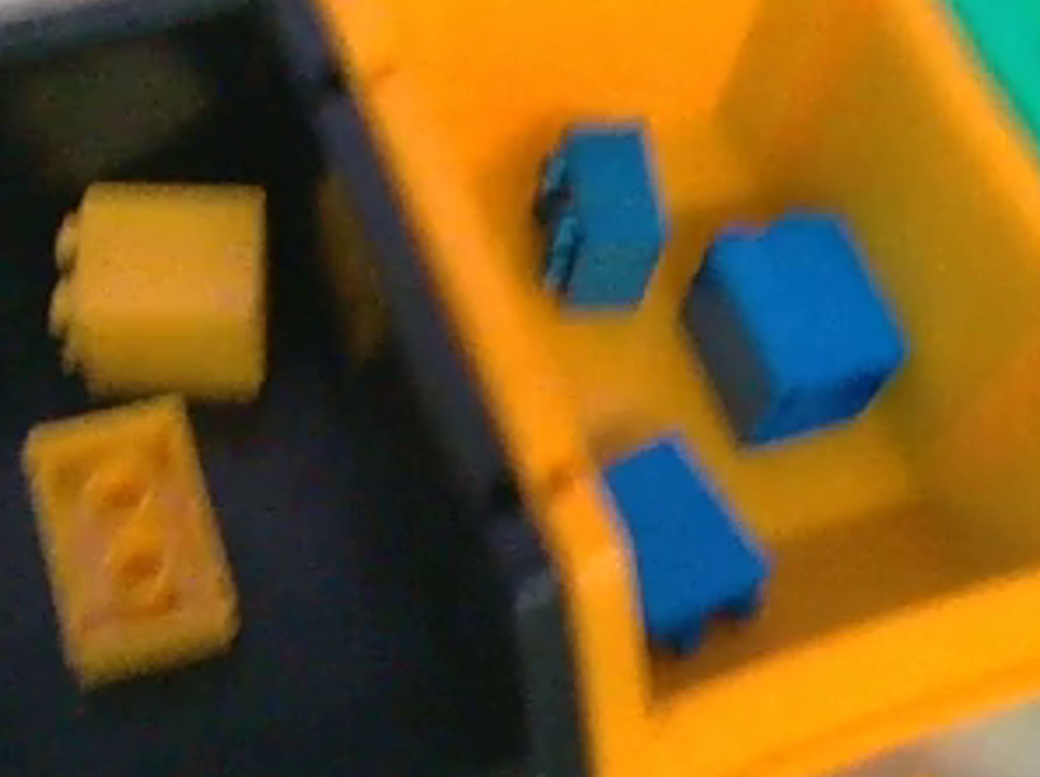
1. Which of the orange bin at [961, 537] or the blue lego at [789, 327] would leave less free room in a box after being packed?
The orange bin
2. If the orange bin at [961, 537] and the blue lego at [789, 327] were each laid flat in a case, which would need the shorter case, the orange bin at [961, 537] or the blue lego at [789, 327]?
The blue lego
